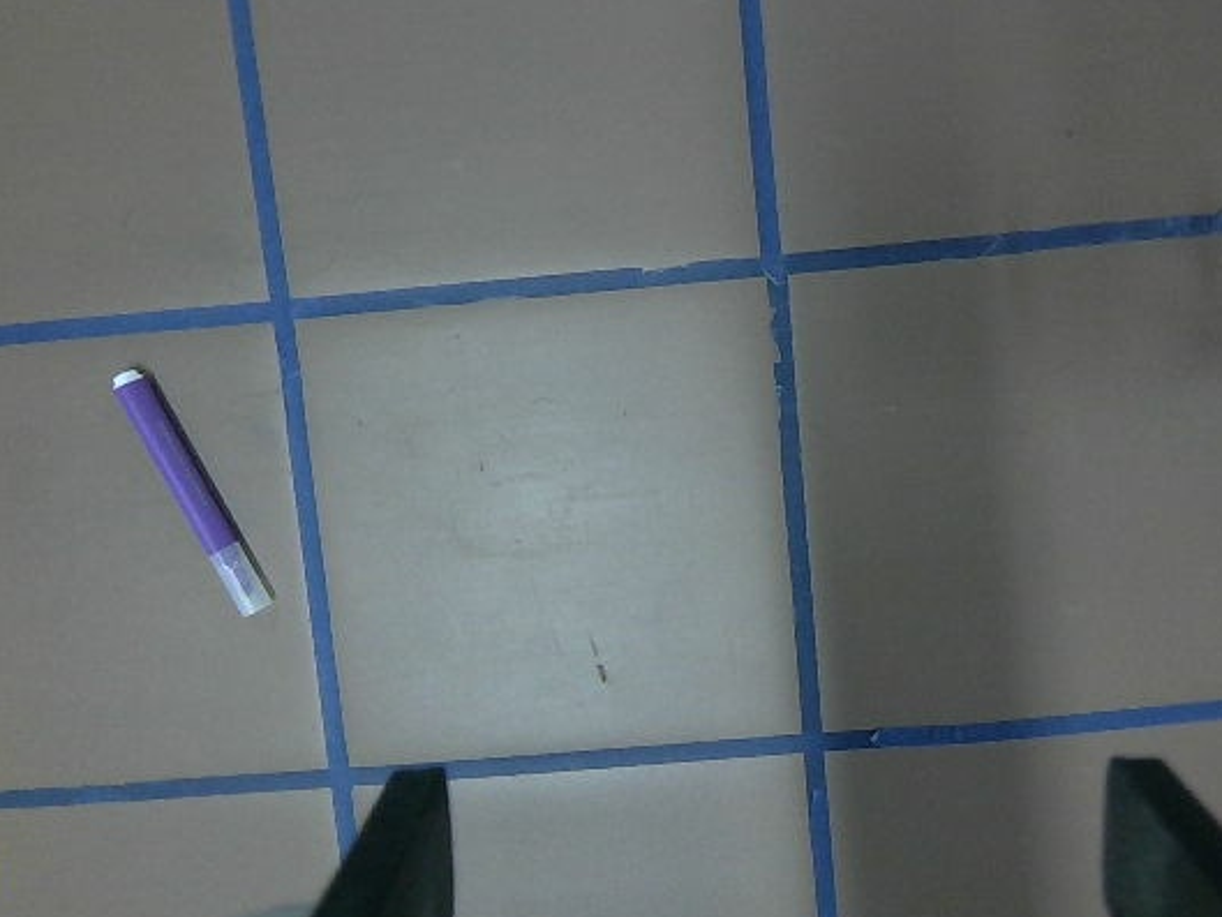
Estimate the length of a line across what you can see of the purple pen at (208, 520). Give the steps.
True size ≈ 13.3 cm
Edges: (125, 372), (259, 610)
Apparent size = √((259 - 125)² + (610 - 372)²) = 273 px
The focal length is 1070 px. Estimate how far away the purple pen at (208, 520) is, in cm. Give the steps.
Depth = focal length × true size / apparent size = 1070 × 13.3 / 273 = 52.1 cm
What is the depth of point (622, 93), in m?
0.506
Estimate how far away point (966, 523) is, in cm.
52.3
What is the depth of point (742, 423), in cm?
52.2
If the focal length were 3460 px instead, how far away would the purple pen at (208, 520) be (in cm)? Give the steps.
Depth = focal length × true size / apparent size = 3460 × 13.3 / 273 = 168.6 cm
